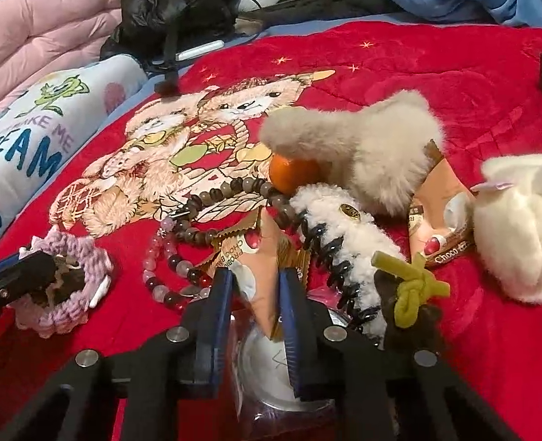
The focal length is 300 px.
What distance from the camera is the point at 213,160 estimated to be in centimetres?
25.1

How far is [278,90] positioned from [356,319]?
0.294 m

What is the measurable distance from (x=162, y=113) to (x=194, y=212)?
25.7cm

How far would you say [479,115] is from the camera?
0.664 ft

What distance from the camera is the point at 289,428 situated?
0.312 feet

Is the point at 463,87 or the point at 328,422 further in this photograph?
the point at 463,87

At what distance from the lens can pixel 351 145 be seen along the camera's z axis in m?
0.132

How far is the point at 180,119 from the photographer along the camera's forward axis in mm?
340

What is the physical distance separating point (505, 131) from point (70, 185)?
44.5cm

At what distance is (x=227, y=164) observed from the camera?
9.50 inches

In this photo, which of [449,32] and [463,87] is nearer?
[463,87]

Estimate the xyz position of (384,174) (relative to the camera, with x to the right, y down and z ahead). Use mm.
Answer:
(51, -20, 127)

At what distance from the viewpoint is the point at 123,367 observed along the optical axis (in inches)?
2.66

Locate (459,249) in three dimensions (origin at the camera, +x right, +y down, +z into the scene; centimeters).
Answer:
(9.3, 1.6, 12.8)

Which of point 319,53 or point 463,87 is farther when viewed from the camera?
point 319,53

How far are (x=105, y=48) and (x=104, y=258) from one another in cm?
78.9

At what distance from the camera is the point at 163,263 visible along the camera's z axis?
17.3 centimetres

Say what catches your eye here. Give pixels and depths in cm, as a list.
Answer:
- fuzzy hair clip (342, 229): 13.3 cm
- scrunchie (71, 288): 15.5 cm
- bagged round tin (276, 371): 11.3 cm
- triangular chocolate snack packet (264, 259): 11.8 cm
